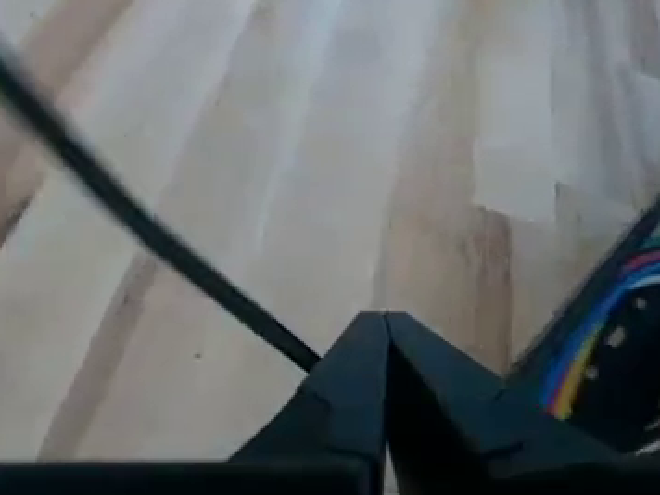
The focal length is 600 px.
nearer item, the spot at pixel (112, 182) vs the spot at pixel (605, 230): spot at pixel (112, 182)
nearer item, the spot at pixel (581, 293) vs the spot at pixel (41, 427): spot at pixel (41, 427)
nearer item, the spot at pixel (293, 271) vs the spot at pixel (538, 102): spot at pixel (293, 271)
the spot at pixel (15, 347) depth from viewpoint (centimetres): 19.1
